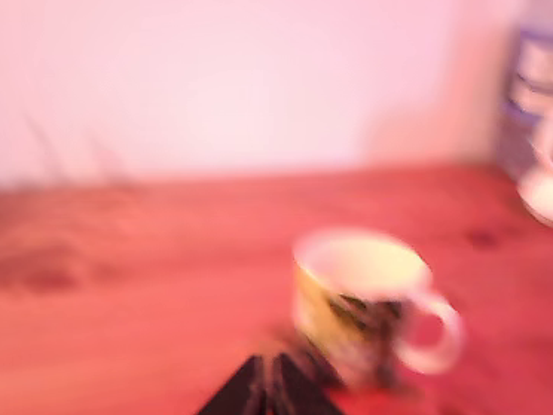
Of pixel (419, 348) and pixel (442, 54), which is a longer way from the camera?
Pixel (442, 54)
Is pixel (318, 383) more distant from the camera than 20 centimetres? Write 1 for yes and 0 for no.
1
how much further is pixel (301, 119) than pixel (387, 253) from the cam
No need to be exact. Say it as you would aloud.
Thirty-three centimetres
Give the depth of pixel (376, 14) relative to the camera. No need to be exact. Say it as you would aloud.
Seventy-eight centimetres
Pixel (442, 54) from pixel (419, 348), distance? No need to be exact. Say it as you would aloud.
Forty-five centimetres
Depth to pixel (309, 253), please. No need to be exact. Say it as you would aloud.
Forty-six centimetres
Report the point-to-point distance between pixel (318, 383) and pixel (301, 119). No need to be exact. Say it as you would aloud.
Forty-two centimetres
